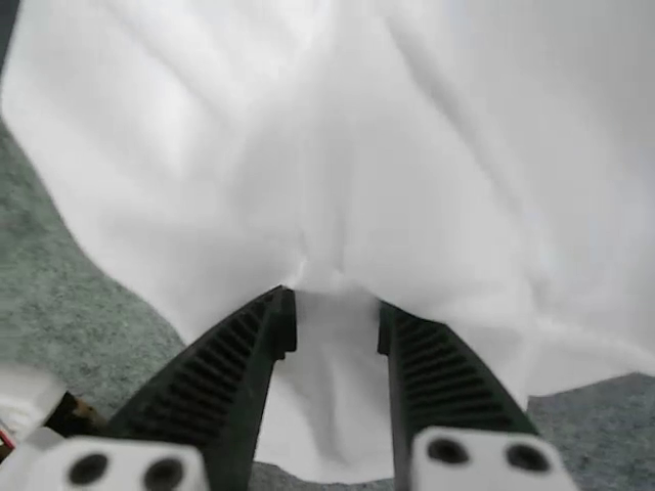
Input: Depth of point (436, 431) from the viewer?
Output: Somewhere near 79 millimeters.
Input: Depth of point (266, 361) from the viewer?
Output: Somewhere near 108 millimeters.
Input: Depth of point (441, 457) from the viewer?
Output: Somewhere near 76 millimeters.
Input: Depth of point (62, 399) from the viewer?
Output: Somewhere near 173 millimeters.
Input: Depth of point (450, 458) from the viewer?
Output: Somewhere near 76 millimeters.
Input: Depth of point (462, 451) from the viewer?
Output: Somewhere near 76 millimeters.
